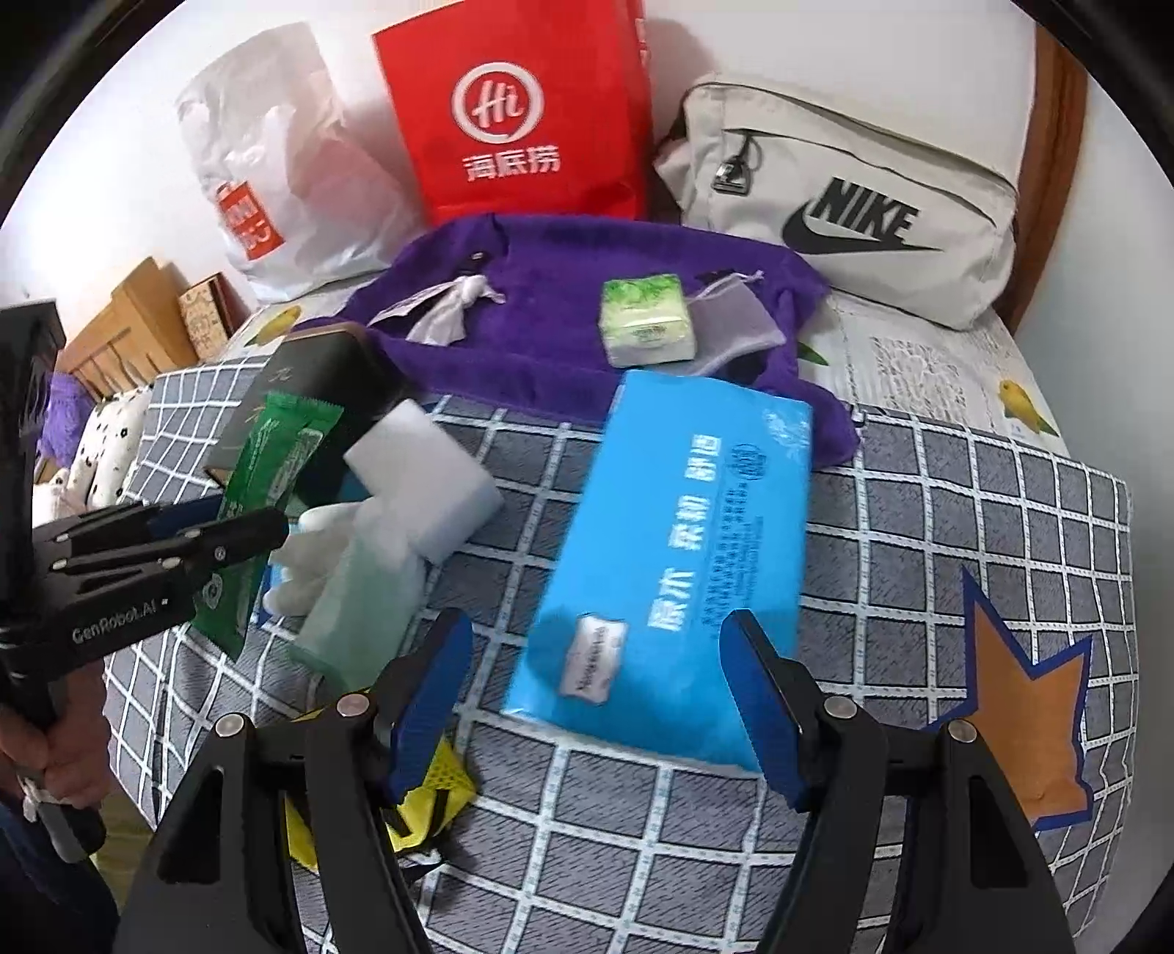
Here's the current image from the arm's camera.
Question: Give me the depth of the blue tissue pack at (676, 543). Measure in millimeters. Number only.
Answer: 150

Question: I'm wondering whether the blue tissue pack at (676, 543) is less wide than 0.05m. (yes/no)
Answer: no

